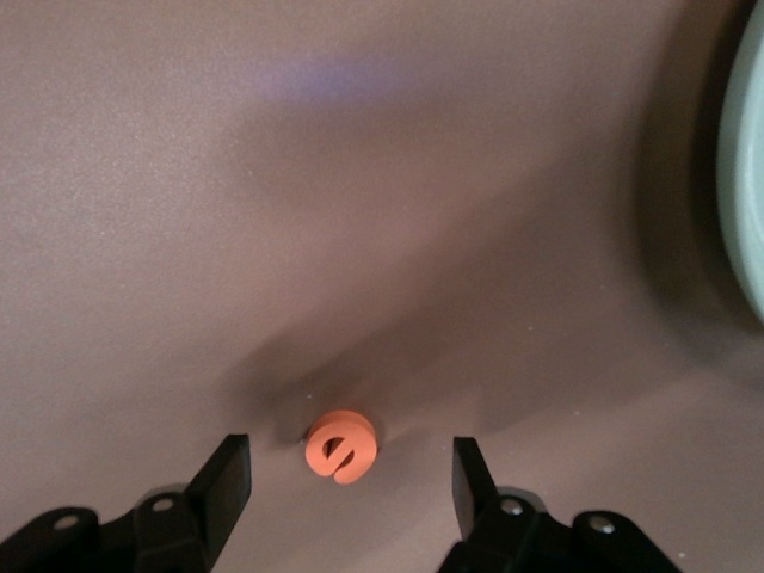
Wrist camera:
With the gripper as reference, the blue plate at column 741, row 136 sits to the right.
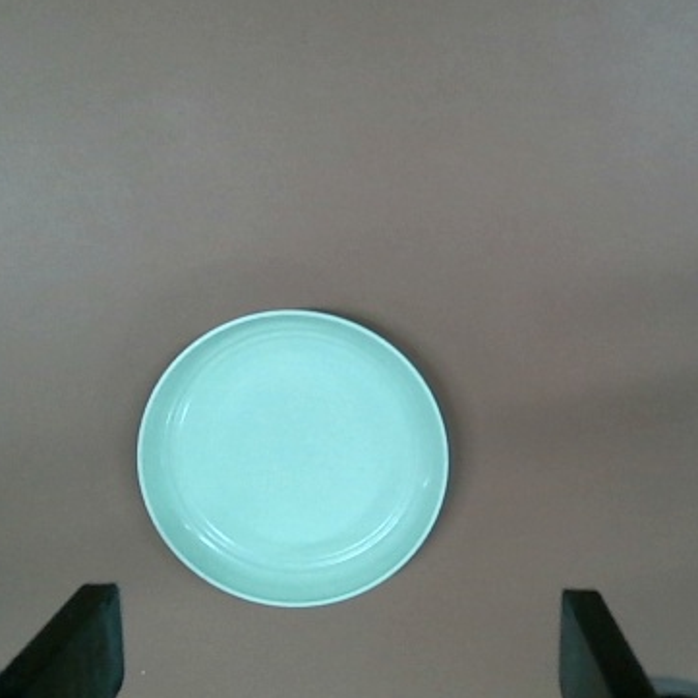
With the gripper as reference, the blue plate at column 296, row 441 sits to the left.
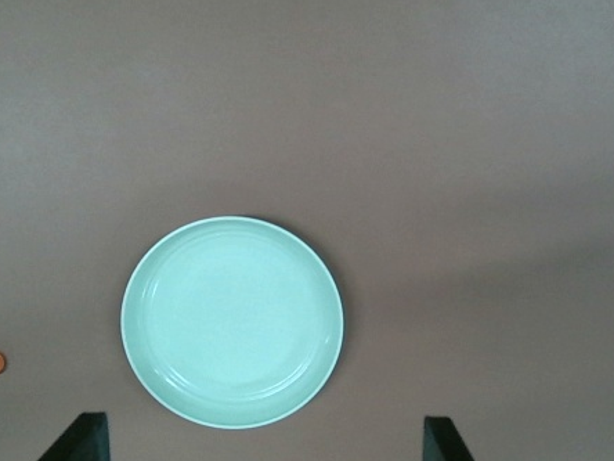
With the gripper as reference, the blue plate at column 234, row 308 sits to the left.
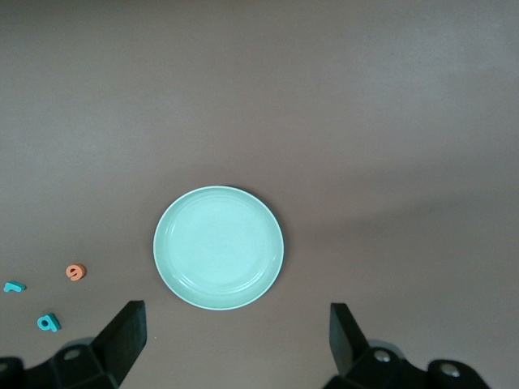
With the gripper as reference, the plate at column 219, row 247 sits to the left.
